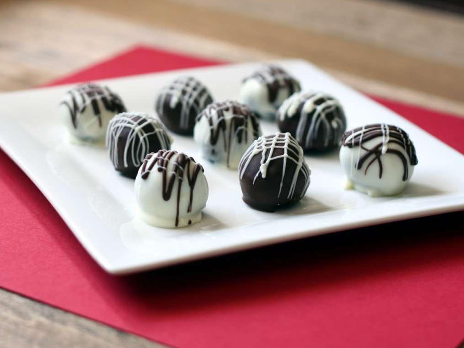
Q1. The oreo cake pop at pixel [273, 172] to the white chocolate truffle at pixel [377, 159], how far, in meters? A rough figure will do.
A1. 0.05 meters.

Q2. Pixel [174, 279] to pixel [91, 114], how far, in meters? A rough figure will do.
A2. 0.14 meters.

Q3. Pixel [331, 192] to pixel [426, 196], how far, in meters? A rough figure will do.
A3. 0.04 meters.

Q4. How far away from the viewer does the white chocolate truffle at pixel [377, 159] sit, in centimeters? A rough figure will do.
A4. 52 centimeters.

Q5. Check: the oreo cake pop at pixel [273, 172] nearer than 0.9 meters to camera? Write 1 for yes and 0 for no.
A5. 1

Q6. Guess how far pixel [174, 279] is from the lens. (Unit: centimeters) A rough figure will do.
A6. 47 centimeters.

